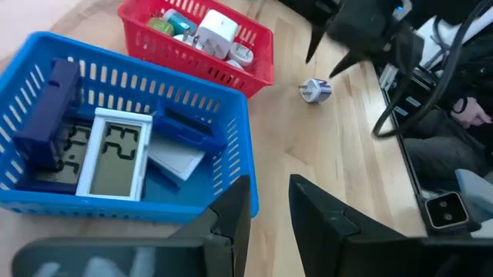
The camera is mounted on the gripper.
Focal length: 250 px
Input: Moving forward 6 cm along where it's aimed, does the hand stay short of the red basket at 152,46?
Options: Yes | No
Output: Yes
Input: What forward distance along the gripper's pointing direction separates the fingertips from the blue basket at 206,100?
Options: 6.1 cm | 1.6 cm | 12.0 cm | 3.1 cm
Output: 12.0 cm
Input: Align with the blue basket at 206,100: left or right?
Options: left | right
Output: left
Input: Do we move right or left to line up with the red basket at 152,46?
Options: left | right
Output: left
